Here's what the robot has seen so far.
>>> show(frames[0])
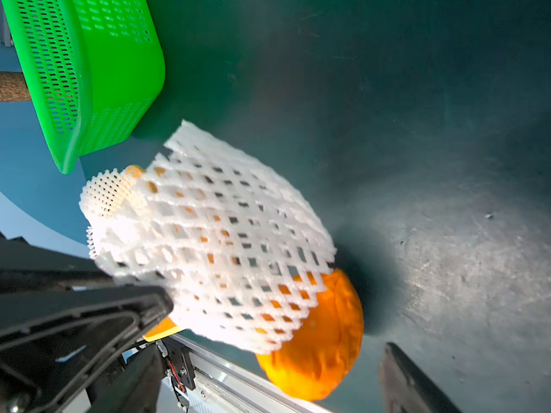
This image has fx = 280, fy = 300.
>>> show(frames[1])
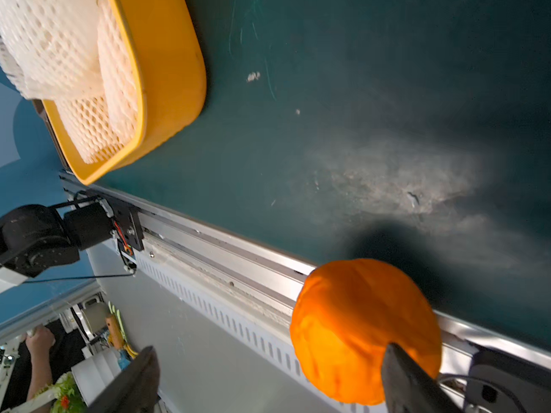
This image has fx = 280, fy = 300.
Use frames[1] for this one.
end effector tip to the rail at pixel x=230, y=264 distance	20.4 cm
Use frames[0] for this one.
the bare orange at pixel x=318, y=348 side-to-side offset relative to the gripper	right 2.9 cm
